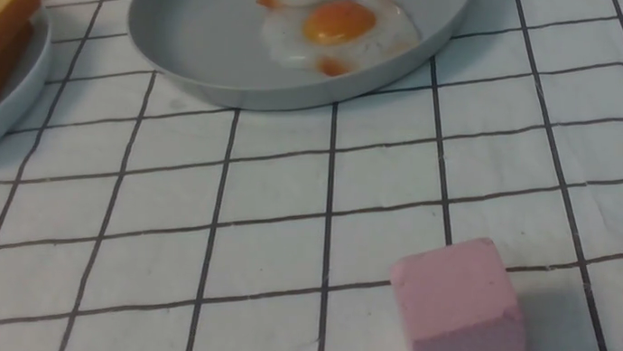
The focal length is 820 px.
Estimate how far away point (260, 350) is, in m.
0.29
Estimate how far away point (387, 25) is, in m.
0.42
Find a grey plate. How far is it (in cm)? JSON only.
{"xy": [197, 14], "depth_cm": 46.8}
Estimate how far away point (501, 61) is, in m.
0.40
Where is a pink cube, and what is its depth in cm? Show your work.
Position in the image: (461, 315)
Opposite edges: (405, 334), (518, 305)
Span in the image = √((518 − 405)² + (334 − 305)²) = 117 px
Real span ≈ 3.5 cm
Depth = focal length × real span ÷ span in the image = 820 × 3.5 ÷ 117 = 24.5 cm
